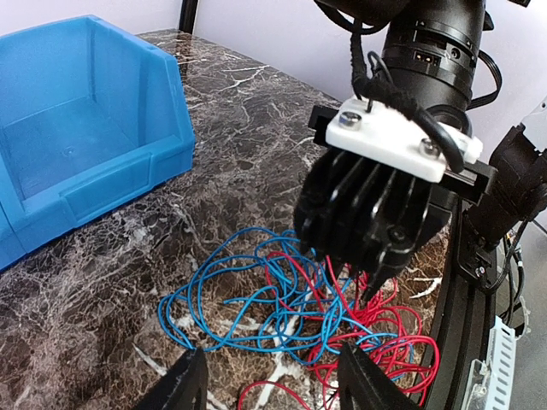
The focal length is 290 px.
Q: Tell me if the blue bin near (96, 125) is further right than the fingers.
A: No.
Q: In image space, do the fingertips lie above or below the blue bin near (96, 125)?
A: Below.
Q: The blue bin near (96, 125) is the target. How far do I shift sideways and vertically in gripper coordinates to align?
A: Left: 197mm / up: 54mm.
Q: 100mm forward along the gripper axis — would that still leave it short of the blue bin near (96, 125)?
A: Yes.
